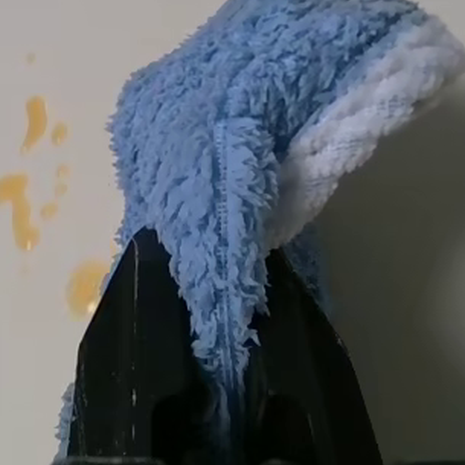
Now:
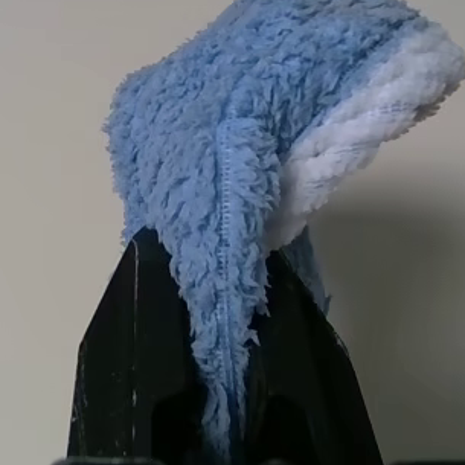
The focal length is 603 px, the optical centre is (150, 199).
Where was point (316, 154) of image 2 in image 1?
moved
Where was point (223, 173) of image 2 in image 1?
moved
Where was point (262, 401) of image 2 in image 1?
on the gripper
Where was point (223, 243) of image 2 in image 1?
moved
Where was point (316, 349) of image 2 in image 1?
on the gripper
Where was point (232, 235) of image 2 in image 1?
moved
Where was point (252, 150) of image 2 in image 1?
moved
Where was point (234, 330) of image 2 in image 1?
moved
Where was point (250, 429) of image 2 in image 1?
on the gripper
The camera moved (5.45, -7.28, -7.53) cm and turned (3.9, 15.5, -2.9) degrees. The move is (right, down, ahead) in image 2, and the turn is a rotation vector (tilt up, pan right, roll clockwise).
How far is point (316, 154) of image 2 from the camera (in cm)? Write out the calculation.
Same point in image 1: it moved, so can't triangulate
Estimated depth ≈ 9.7 cm
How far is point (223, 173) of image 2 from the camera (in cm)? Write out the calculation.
Same point in image 1: it moved, so can't triangulate
Estimated depth ≈ 9.1 cm
